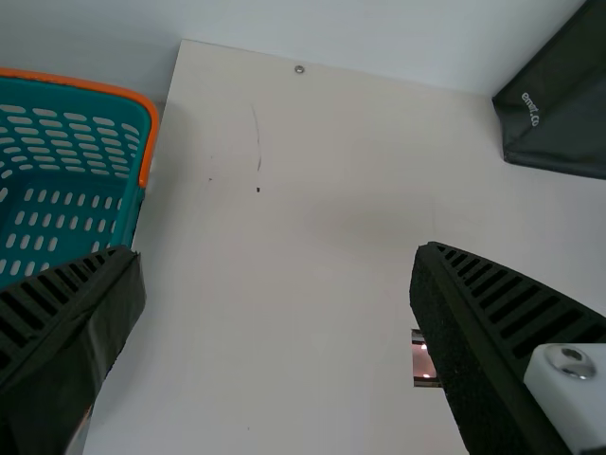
How far are the point at <8, 275> and the teal basket at <71, 205> from each other? In centimetres, please. Return JSON.
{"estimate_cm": 12.0}
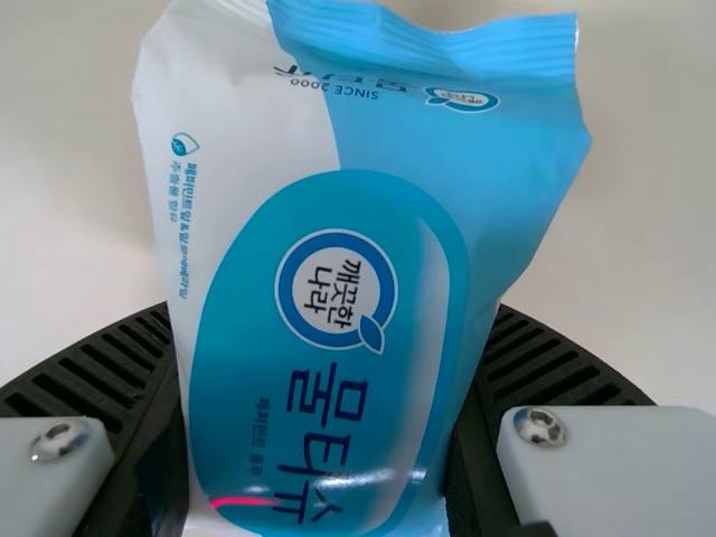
How far are the point at <112, 137> and the point at <531, 345> from each other? In centimetres, please. Return JSON.
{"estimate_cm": 15.2}
